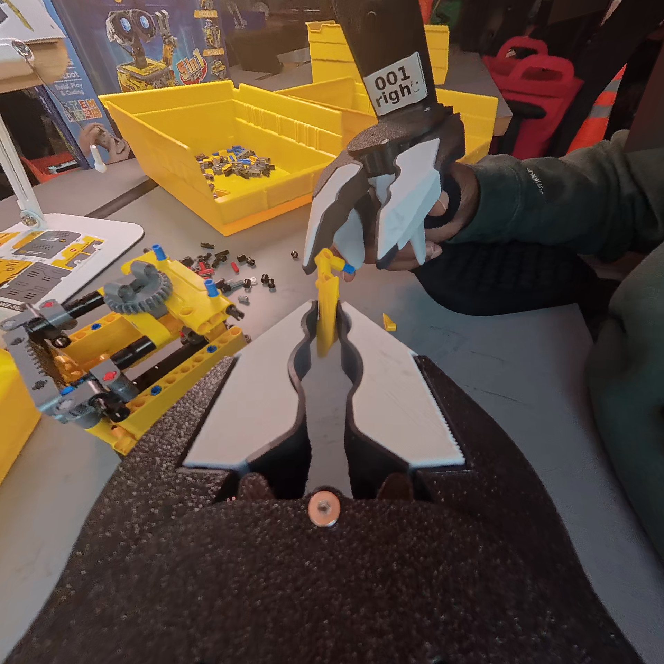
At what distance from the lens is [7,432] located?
16.0 centimetres

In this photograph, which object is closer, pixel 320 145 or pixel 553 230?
pixel 553 230

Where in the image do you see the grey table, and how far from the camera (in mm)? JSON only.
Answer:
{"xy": [467, 377], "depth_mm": 227}

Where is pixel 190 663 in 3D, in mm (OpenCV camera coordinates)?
(-18, 43, 36)

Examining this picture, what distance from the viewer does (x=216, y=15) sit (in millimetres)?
499

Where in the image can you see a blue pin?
(348,268)

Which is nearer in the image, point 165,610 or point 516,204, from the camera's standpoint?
point 165,610

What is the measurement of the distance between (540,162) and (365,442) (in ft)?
1.079

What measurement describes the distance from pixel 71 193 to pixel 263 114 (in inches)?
12.70

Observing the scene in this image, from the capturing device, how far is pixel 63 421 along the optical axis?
0.113m

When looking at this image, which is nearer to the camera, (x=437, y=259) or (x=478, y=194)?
(x=478, y=194)

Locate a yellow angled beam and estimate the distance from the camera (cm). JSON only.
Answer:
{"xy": [326, 323], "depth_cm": 13.1}

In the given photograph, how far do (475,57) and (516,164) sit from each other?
1.309m

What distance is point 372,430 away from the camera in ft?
0.235

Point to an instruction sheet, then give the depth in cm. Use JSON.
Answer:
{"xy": [43, 258], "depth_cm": 29.8}

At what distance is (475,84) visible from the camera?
73.8cm

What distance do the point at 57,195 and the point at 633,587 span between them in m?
0.714

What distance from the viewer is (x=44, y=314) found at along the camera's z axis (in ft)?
0.441

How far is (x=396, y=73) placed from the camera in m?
0.192

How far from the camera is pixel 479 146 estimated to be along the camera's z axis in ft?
1.460

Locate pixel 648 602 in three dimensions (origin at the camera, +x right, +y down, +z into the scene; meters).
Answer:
(0.161, 0.138, 0.141)
